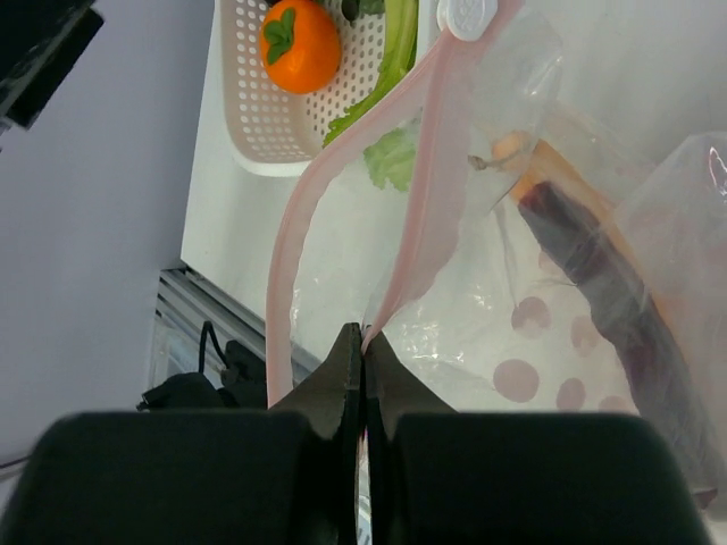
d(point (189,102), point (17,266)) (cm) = 31
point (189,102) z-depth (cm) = 64
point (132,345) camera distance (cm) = 73
